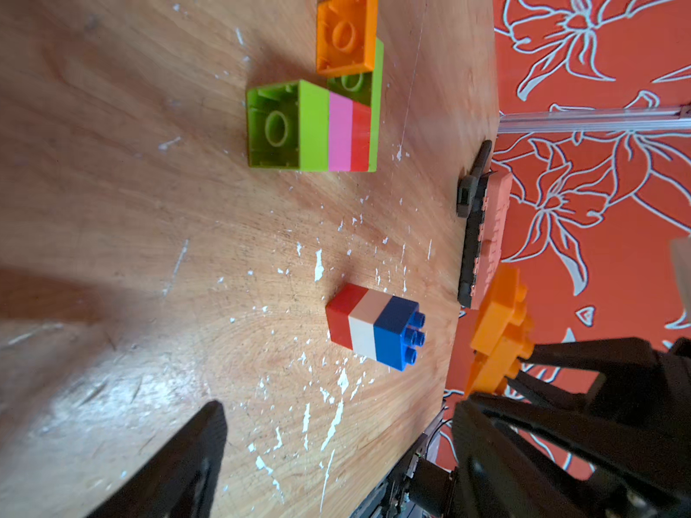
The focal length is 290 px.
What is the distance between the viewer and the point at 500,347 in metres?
0.145

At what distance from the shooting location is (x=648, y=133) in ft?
2.278

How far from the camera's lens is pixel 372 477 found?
35.9 centimetres

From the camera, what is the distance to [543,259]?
2.449ft

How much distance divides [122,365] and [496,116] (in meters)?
0.826

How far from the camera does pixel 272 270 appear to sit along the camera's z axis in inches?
6.20

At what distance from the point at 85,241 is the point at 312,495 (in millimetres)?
245

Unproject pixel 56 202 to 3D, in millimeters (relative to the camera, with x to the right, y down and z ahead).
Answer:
(-82, -15, 80)

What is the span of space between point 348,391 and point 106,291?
213 mm

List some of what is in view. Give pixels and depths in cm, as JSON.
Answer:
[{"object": "loose orange brick", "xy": [347, 39], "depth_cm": 14.6}]

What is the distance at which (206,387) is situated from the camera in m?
0.134

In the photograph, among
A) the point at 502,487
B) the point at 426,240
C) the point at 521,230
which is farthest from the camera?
the point at 521,230

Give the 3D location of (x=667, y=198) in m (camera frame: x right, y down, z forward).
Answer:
(0.716, -0.127, 0.664)

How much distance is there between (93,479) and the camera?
0.101m

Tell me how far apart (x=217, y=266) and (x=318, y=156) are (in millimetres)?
64

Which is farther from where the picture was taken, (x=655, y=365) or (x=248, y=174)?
(x=655, y=365)

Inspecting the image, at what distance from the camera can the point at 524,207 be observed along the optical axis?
0.785 meters
